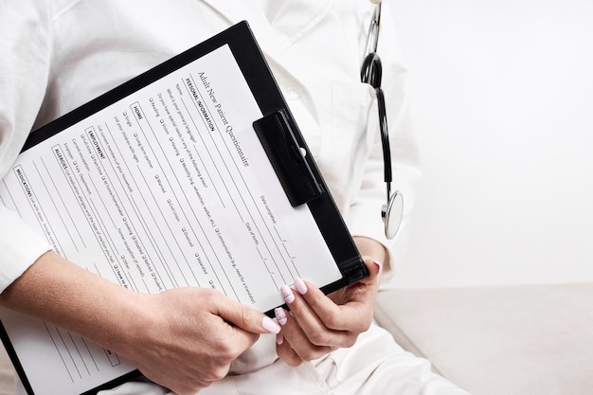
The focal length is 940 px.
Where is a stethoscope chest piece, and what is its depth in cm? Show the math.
Position in the image: (392, 214)
Edges: (388, 238), (397, 190)
Size in pixels = sqrt((397 - 388)^2 + (238 - 190)^2) = 49 px
True size ≈ 4.4 cm
Distance = focal length * true size / size in pixels = 940 * 4.4 / 49 = 84.4 cm
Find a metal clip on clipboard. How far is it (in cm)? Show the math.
Position in the image: (287, 158)
Edges: (266, 116), (308, 201)
Size in pixels = sqrt((308 - 266)^2 + (201 - 116)^2) = 95 px
True size ≈ 7.6 cm
Distance = focal length * true size / size in pixels = 940 * 7.6 / 95 = 75.2 cm
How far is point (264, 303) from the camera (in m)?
0.774
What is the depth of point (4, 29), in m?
0.739
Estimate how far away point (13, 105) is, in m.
0.753
